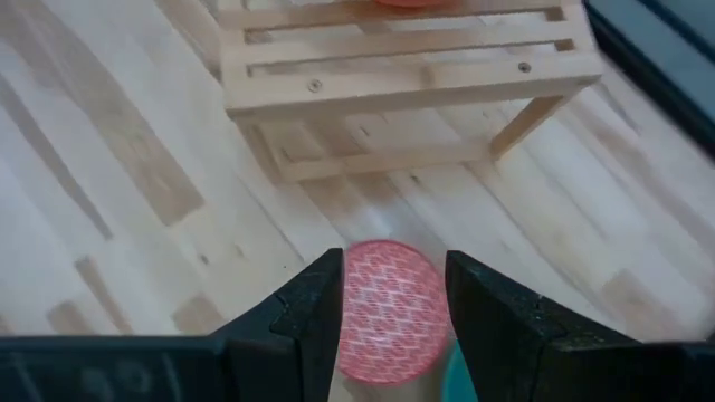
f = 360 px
closer to gripper tips (the pink-red patterned bowl near 396,314, the teal bowl near 455,386)	the pink-red patterned bowl
